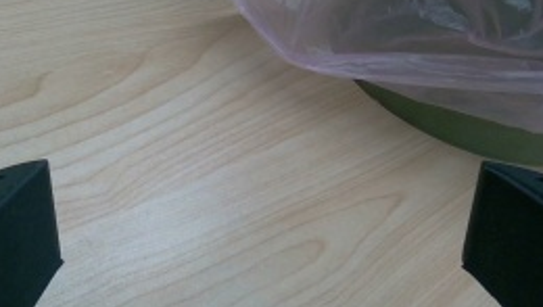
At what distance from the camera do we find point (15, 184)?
77 mm

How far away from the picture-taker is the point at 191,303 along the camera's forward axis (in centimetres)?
13.8

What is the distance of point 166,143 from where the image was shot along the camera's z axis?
186 mm

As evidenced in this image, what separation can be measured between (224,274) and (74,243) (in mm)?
51

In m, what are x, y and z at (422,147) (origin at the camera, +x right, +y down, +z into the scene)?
(0.073, -0.003, 0.229)

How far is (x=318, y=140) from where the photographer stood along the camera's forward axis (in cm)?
21.2

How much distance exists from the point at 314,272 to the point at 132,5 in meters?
0.186

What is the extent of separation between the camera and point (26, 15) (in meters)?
0.225

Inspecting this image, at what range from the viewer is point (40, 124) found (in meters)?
0.175

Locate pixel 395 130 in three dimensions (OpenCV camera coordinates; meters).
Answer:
(0.061, -0.011, 0.234)

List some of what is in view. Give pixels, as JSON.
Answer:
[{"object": "bag", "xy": [452, 17]}]

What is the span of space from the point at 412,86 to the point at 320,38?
4.8 centimetres

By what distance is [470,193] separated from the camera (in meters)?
0.213

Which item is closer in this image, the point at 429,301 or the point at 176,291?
the point at 176,291

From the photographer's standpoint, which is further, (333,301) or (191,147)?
(191,147)

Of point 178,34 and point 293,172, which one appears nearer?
point 293,172

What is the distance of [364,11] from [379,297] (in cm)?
12.3

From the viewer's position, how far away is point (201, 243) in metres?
0.155
